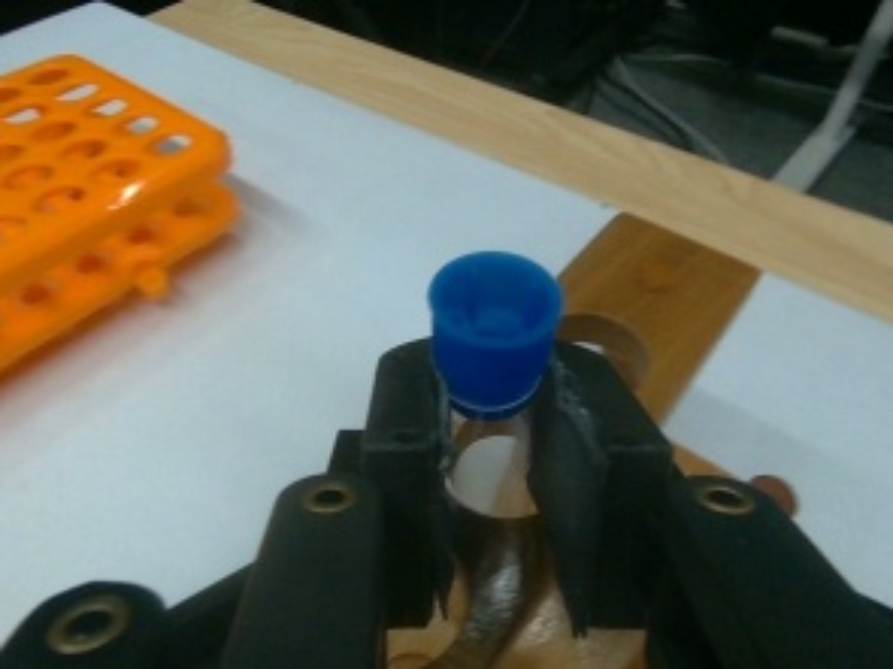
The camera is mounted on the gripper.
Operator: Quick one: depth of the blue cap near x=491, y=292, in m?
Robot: 0.072 m
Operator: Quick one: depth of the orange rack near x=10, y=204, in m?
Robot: 0.227 m
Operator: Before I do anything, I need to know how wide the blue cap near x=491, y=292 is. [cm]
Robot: 1.3 cm
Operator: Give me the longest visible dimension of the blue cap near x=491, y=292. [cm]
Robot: 1.9 cm
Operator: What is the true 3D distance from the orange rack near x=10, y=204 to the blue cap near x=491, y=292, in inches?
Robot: 8.7 in
